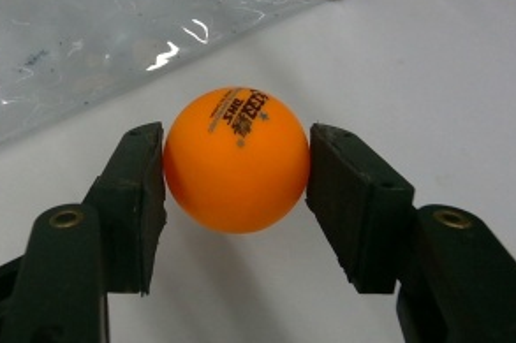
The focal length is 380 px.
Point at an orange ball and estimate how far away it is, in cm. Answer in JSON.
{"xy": [235, 159], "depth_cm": 7.7}
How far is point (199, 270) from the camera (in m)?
0.136
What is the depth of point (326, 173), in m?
0.086
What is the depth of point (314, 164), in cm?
9.3
